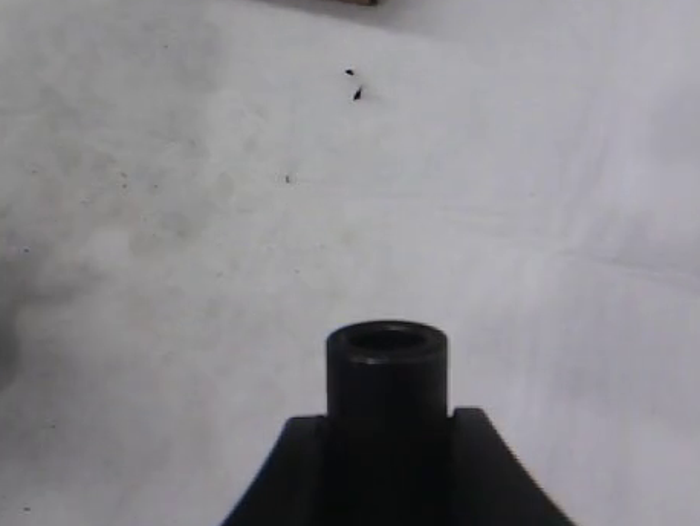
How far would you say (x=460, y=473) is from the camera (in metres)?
0.094

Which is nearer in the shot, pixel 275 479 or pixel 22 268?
pixel 275 479

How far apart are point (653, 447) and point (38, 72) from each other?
274 millimetres

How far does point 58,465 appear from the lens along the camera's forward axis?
283mm

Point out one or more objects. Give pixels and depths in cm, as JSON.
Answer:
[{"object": "black sleeve", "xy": [387, 364], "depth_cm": 10.0}]

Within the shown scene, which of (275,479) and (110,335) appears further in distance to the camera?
(110,335)

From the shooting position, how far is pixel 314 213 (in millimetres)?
288

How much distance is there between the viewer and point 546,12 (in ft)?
0.957

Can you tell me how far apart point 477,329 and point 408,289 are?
30 mm

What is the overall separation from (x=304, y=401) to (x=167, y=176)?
0.102 metres

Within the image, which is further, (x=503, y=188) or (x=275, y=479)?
(x=503, y=188)

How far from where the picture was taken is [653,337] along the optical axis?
0.274 m

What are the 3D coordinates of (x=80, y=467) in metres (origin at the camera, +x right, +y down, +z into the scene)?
(-0.098, 0.074, 0.282)

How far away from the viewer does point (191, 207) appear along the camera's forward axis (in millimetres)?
291

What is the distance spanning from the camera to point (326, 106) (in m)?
0.293

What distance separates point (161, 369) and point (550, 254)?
0.153 metres

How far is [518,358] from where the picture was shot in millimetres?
276

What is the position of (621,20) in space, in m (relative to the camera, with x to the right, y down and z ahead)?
(0.107, -0.096, 0.289)
